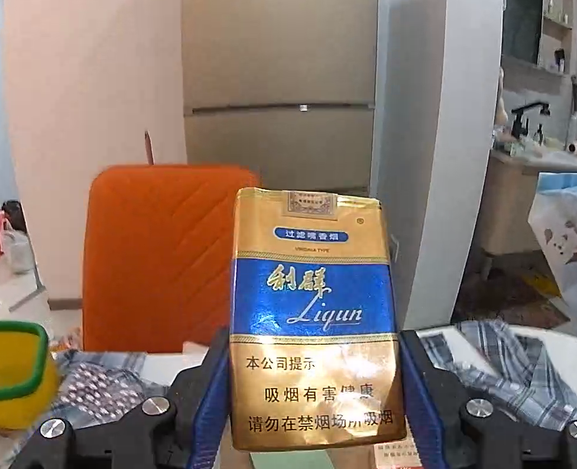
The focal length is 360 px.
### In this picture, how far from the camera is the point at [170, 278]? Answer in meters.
around 0.609 m

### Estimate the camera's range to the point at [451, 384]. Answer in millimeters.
around 78 mm

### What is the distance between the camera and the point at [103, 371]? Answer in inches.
around 14.2 in

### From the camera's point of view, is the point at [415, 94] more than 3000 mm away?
no

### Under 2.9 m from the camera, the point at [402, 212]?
yes

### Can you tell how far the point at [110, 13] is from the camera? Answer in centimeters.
around 110.2 cm

